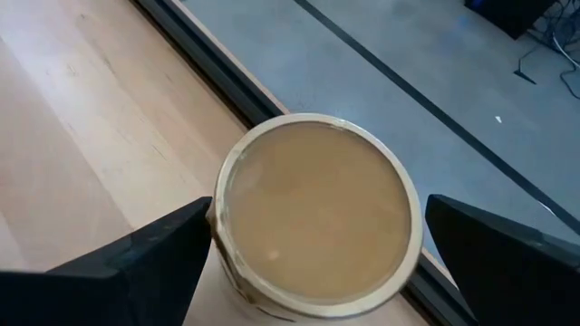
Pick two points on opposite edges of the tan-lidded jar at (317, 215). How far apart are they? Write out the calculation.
Physical size ≈ 5.8 cm
Opposite edges: (218, 248), (413, 185)
Size in the image = √((413 - 218)² + (248 - 185)²) = 205 px
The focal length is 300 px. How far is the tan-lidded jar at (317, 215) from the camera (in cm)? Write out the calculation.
Depth = focal length × physical size / size in the image = 300 × 5.8 / 205 = 8.5 cm
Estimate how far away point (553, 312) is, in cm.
6.1
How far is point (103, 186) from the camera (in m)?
0.179
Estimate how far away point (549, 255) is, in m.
0.061
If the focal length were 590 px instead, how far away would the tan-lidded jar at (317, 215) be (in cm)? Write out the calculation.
Depth = focal length × physical size / size in the image = 590 × 5.8 / 205 = 16.7 cm
